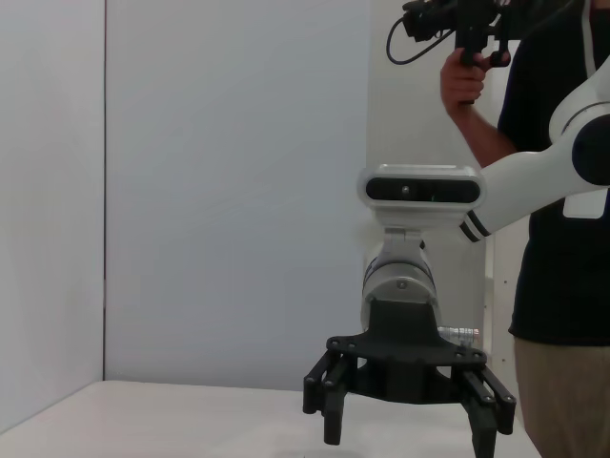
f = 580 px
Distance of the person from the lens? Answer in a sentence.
It's about 95.6 cm away.
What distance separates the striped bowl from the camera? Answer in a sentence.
There isn't a striped bowl in this view.
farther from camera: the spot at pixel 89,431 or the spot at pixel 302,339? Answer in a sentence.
The more distant is the spot at pixel 302,339.
